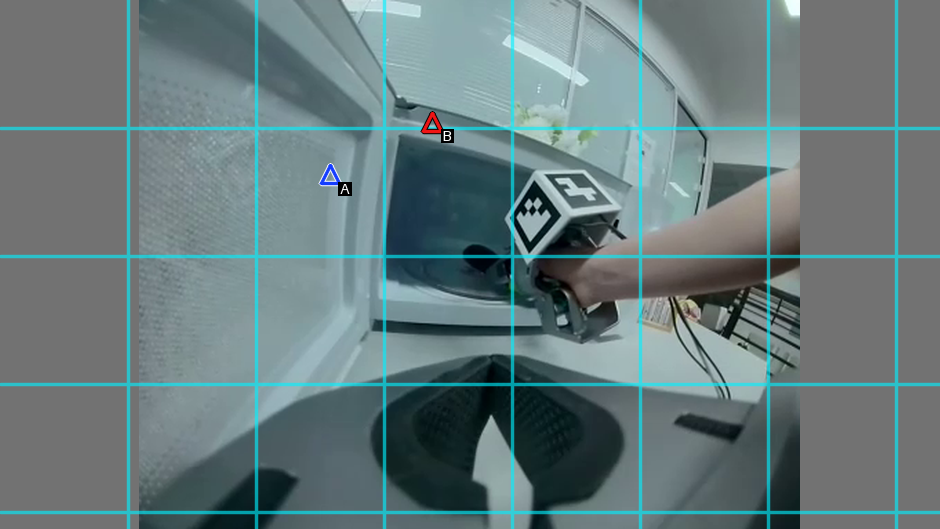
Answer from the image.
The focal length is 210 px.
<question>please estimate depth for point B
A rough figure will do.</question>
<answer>18 cm</answer>
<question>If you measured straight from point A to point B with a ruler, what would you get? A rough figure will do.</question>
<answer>12 cm</answer>
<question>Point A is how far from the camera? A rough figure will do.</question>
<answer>12 cm</answer>
